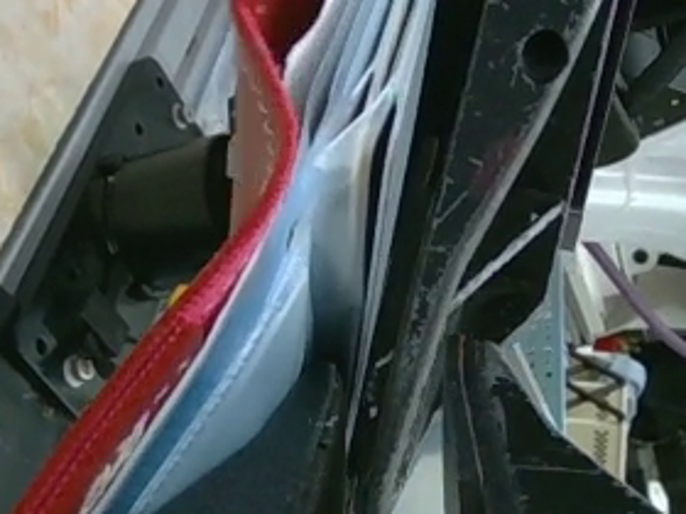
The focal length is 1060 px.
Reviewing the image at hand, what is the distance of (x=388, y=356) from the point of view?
0.530ft

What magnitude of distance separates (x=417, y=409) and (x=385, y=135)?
5.1 cm

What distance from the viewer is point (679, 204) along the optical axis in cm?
48.1

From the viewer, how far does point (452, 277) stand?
16.6 centimetres

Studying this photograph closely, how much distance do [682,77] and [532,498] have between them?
0.27 meters

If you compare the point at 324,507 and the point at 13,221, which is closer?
the point at 324,507

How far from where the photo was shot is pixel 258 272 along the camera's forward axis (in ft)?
0.37

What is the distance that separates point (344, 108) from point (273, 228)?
19mm

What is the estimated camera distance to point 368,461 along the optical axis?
0.524 feet

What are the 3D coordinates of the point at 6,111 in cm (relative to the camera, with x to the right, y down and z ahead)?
(-14.0, -6.1, 45.0)

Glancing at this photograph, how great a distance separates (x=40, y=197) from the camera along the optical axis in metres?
0.46

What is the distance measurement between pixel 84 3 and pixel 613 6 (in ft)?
1.25

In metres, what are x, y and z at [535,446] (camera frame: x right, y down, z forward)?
(0.020, 0.019, 0.107)

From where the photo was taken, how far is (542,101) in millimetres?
174

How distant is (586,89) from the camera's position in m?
0.19

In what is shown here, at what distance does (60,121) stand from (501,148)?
0.35 metres

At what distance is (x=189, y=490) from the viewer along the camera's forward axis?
0.10m

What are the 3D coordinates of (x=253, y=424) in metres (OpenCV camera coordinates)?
(-0.009, 0.018, 0.114)

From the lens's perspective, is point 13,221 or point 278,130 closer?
point 278,130
